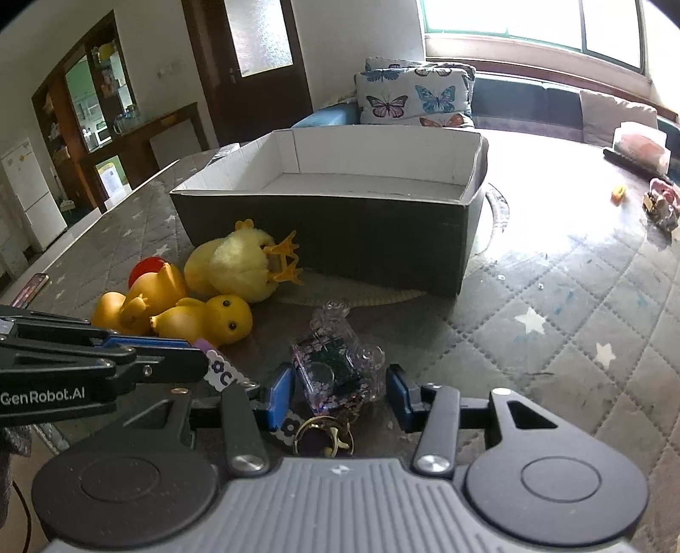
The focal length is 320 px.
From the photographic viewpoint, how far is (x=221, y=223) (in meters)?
0.264

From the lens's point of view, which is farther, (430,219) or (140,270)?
(140,270)

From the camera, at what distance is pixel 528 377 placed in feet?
0.511

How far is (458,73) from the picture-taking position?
124.9 centimetres

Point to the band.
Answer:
[221, 374]

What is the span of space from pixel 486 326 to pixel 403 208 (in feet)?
0.304

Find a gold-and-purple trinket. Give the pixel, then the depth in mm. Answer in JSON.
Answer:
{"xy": [325, 438], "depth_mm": 137}

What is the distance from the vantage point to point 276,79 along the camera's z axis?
193.5 centimetres

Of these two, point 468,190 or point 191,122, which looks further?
point 191,122

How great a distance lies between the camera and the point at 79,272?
0.361 meters

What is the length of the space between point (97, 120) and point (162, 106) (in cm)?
222.7

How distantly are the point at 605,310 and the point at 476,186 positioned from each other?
0.137 metres

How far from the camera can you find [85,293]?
0.308 meters

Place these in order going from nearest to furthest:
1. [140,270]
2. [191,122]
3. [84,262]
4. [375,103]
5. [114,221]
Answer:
[140,270], [84,262], [114,221], [375,103], [191,122]

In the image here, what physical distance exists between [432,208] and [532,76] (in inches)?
88.11

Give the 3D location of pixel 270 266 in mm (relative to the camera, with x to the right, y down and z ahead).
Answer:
(-47, -19, 212)

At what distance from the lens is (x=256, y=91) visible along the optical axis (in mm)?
2042

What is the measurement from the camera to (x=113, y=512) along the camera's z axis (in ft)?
0.108

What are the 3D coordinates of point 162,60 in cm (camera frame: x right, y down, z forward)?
(-145.4, -192.4, 175.3)
